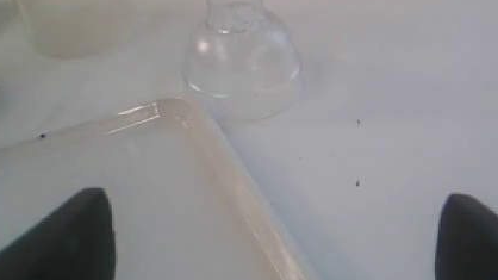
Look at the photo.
Tell me the width of the dome lid located at 242,58 in the real world. Use centimeters.
Approximately 8.1 cm.
Please compare the dome lid located at 242,58 and the tray located at 287,268 and say which is nearer to the camera.
The tray is nearer.
If you measured straight from the tray located at 287,268 to the dome lid located at 242,58 with a ruler, what would you get? Use centimeters.
Best guess: 14.9 cm.
